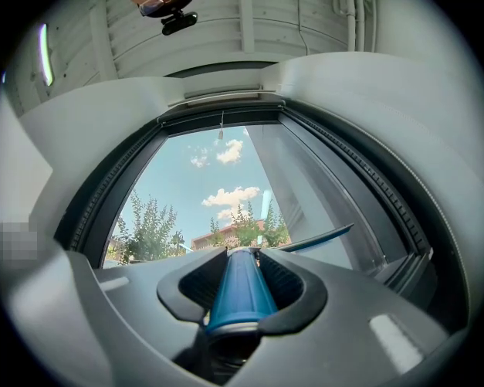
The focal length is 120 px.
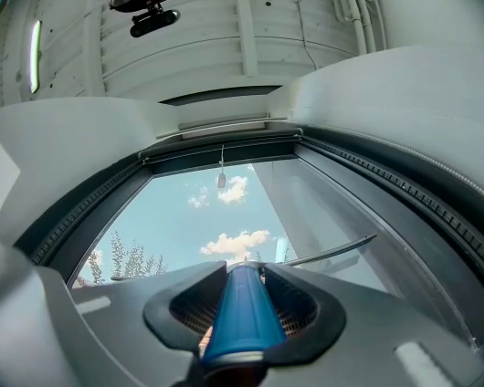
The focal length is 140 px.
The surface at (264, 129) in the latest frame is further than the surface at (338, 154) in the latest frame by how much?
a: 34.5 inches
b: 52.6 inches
a
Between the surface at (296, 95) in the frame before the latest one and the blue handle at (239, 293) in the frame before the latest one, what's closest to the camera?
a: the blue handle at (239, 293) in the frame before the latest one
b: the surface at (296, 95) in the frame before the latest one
a
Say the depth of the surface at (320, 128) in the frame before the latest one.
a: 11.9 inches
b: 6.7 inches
a
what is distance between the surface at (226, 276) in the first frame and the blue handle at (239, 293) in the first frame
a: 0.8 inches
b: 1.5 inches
a
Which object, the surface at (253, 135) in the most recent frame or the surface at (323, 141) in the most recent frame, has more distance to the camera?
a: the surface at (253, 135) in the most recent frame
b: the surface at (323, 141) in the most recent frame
a
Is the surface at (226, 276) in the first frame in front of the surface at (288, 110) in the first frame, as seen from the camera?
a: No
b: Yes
b
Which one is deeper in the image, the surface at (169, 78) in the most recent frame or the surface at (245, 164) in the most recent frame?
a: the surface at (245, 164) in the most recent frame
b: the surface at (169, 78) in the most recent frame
b
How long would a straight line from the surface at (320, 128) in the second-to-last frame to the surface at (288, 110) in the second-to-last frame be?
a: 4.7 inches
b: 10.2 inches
b
